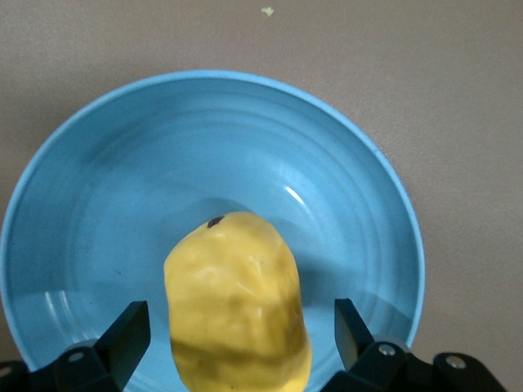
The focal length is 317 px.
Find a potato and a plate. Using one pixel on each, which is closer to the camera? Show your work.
Potato: pixel (237, 303), depth: about 11.5 cm
Plate: pixel (97, 164), depth: about 14.8 cm
Comparison: 11.5 < 14.8
Answer: potato
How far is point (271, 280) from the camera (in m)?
0.120
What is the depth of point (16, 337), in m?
0.149
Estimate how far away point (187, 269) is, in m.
0.120
